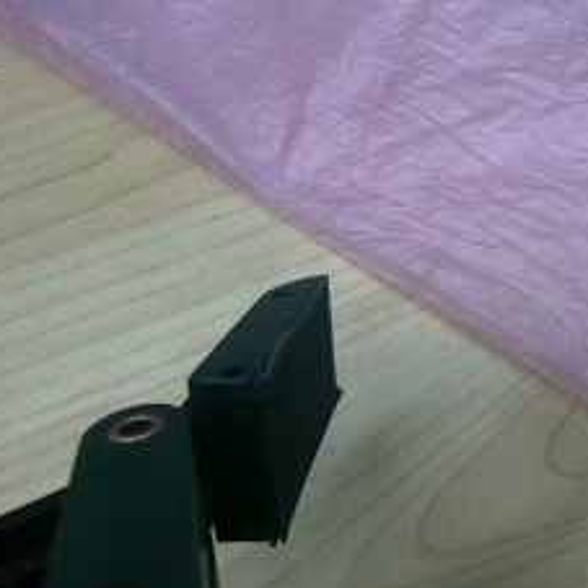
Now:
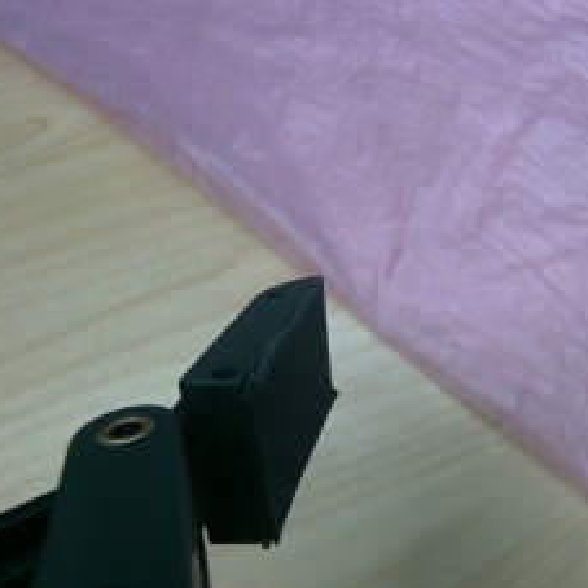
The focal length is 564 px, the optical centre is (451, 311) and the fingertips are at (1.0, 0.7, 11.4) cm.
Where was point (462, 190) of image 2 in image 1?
[369, 60]
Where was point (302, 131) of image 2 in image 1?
[188, 12]
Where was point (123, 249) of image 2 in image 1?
out of view
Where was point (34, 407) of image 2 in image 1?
out of view
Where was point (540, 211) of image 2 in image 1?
[455, 74]
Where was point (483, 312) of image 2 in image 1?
[393, 179]
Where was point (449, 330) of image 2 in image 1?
[355, 201]
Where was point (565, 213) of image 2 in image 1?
[484, 75]
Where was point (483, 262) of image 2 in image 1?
[392, 130]
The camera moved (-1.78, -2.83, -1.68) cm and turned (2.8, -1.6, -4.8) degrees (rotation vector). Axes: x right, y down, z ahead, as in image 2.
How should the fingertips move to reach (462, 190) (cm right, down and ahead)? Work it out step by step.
Match in image 1: (369, 60)
Lens distortion: small
Corrected for the turn = (369, 60) rotated by (-2.8, 1.6, 4.8) degrees = (406, 88)
Parallax in y = 88 − 190 = -102 px
Pixels from centre = 88 − 311 = -223 px
Depth = (focal length × move down − pixels from centre × move ahead) / parallax = (564 × (-2.83) − (-223) × (-1.68)) / (-102) = (-1596.12 − 374.64) / (-102) = -1970.76 / (-102) = 19.3 cm
Right of the camera = (x − centre x) × depth / focal length = (462 − 451) × 19.3 / 564 = 0.4 cm
Down from the camera = (y − centre y) × depth / focal length = (190 − 311) × 19.3 / 564 = -4.1 cm
From the fingertips = (right, down, depth) − fingertips = (0.4, -4.1, 19.3) − (1.0, 0.7, 11.4) = (-0.6, -4.8, 7.9) cm
Would closing now pinch that exact spot? no
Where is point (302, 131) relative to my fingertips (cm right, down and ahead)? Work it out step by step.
Match in image 1: (188, 12)
Lens distortion: small
Corrected for the turn = (188, 12) rotated by (-2.8, 1.6, 4.8) degrees = (237, 30)
Parallax in y = 30 − 131 = -101 px
Pixels from centre = 30 − 311 = -281 px
Depth = (focal length × move down − pixels from centre × move ahead) / parallax = (564 × (-2.83) − (-281) × (-1.68)) / (-101) = (-1596.12 − 472.08) / (-101) = -2068.2 / (-101) = 20.5 cm
Right of the camera = (x − centre x) × depth / focal length = (302 − 451) × 20.5 / 564 = -5.4 cm
Down from the camera = (y − centre y) × depth / focal length = (131 − 311) × 20.5 / 564 = -6.5 cm
From the fingertips = (right, down, depth) − fingertips = (-5.4, -6.5, 20.5) − (1.0, 0.7, 11.4) = (-6.4, -7.2, 9.1) cm
Would closing now pinch that exact spot? no
